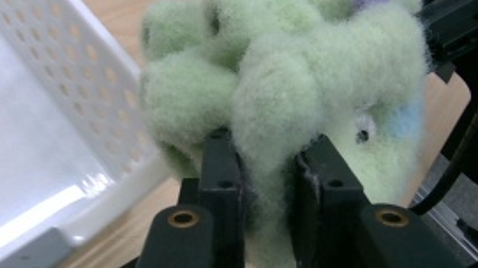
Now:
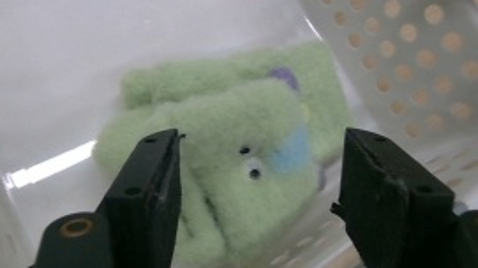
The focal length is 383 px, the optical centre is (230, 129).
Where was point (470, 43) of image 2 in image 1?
[119, 80]
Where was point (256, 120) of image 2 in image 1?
moved
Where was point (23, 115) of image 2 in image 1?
out of view
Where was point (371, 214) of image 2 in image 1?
on the gripper
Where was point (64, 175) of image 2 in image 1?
out of view
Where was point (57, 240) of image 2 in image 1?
on the gripper
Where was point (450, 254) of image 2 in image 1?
on the gripper
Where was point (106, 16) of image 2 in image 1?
out of view
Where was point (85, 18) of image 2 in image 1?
out of view
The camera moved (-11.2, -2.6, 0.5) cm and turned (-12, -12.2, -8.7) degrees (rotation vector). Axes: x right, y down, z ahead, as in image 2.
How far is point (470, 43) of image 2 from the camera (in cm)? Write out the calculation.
Match in image 1: (119, 80)
Lens distortion: small
Without the rotation = (119, 80) rotated by (12, 12.2, 8.7) degrees = (215, -12)
Parallax in x = 215 − 470 = -255 px
Pixels from centre = 215 − 230 = -15 px
Depth = (focal length × move right − pixels from centre × move ahead) ÷ parallax = (383 × (-11.2) − (-15) × 0.5) ÷ (-255) = (-4289.6 − (-7.5)) ÷ (-255) = -4282.1 ÷ (-255) = 16.8 cm
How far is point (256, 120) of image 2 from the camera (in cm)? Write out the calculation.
Match in image 1: it moved, so can't triangulate
Depth by eye ≈ 14.4 cm
